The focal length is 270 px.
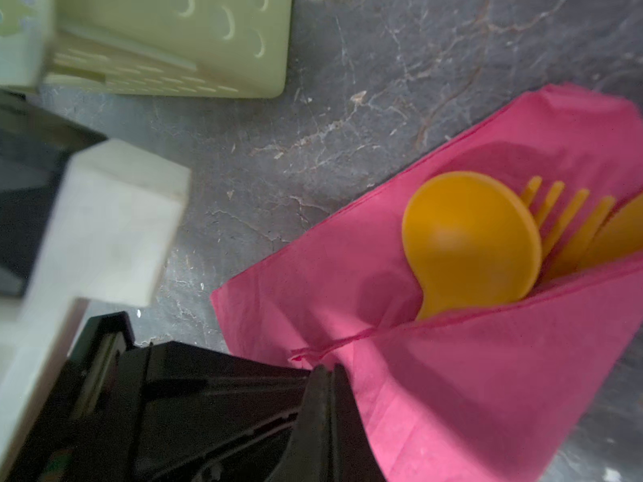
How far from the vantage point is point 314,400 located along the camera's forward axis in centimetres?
7.7

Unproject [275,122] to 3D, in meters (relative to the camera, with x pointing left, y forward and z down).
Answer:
(0.022, 0.131, -0.054)

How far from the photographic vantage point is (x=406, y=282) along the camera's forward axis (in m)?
0.11

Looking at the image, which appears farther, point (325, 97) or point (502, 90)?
point (325, 97)

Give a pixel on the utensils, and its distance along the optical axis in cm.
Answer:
(494, 250), 8.1 cm

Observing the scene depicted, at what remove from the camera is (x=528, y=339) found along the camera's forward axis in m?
0.08

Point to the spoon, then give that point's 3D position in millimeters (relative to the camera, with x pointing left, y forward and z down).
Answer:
[461,233], at (-46, 86, -2)

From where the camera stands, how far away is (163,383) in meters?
0.10

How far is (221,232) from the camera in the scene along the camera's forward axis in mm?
167

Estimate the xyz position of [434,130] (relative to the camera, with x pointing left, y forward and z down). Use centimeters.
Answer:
(-4.0, 9.3, -3.7)

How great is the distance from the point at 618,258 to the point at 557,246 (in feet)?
0.04

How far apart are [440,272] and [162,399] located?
10.0 centimetres

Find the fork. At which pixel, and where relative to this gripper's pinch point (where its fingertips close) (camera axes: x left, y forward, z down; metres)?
[571,217], offset (-0.069, -0.022, -0.053)

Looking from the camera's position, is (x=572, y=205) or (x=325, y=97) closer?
(x=572, y=205)

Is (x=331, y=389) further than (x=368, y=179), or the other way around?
(x=368, y=179)

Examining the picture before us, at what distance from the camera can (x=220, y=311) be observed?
0.18 m

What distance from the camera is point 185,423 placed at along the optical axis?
0.09m

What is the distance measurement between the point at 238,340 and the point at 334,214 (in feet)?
0.33

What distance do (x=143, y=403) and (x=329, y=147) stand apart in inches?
4.31

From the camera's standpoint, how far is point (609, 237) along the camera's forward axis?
70 millimetres
